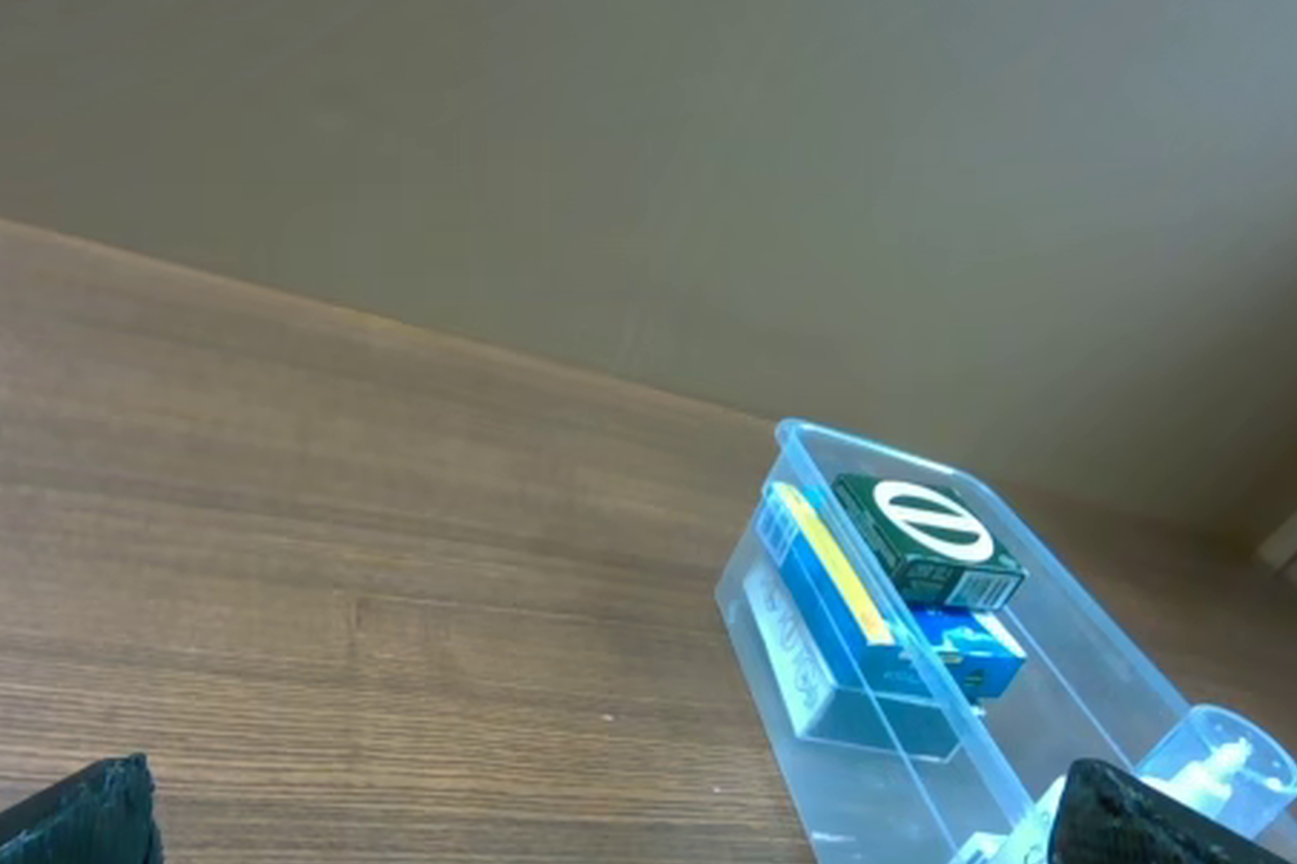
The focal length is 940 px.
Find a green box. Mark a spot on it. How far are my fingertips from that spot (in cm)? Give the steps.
Where the fingertips would meet: pixel (602, 805), depth: about 9.5 cm
Green box: pixel (948, 564), depth: about 38.1 cm
Forward = object depth - fingertip depth = 38.1 - 9.5 = 28.6 cm
Right of the fingertips: about 13.9 cm
Down from the fingertips: about 0.2 cm
Total distance = sqrt(forward^2 + right^2 + down^2) = sqrt(28.6^2 + 13.9^2 + 0.2^2) = 31.8 cm
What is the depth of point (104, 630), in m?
0.31
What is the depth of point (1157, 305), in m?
0.75
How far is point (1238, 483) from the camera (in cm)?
91.3
